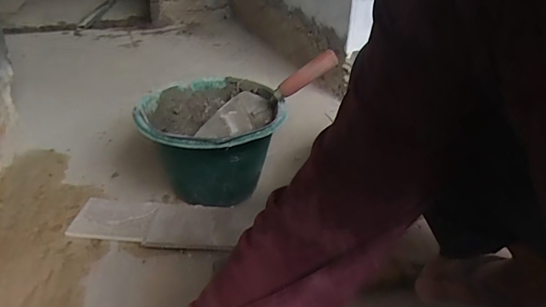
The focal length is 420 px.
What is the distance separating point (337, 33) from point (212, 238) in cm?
73.7

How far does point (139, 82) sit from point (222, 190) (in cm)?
78.5

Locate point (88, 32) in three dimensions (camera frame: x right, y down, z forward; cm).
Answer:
(-68.4, -45.1, 154.8)

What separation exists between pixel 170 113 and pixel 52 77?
663mm

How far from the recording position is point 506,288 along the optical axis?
58.1 centimetres

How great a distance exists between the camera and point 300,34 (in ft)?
4.412

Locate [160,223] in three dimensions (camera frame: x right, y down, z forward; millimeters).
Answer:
(-189, 119, 704)

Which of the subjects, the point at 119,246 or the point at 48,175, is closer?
the point at 119,246

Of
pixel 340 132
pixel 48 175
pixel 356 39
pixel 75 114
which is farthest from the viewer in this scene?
pixel 75 114

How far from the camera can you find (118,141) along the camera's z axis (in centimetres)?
92.4

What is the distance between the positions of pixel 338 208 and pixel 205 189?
0.480 metres

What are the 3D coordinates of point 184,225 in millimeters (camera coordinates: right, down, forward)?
(-149, 121, 702)

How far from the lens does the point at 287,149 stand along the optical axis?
911 mm

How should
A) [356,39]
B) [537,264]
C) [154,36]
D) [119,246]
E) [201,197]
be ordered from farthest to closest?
1. [154,36]
2. [356,39]
3. [201,197]
4. [119,246]
5. [537,264]

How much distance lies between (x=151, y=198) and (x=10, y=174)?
0.271 m

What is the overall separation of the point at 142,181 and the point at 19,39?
0.928 m

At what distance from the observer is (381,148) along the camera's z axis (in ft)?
0.860

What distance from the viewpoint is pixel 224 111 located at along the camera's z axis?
2.555 feet

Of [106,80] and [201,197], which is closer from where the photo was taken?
[201,197]

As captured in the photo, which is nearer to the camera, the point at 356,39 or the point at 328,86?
the point at 356,39

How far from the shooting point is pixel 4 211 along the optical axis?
0.725 metres

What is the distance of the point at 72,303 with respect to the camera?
1.907 ft

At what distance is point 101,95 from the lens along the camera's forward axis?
1268 millimetres
